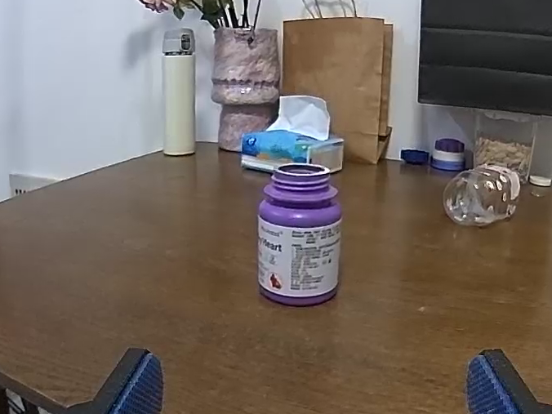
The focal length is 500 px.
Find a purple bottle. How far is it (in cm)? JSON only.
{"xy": [299, 234], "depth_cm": 35.5}
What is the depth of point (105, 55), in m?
1.11
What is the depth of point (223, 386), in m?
0.28
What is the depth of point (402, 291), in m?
0.40
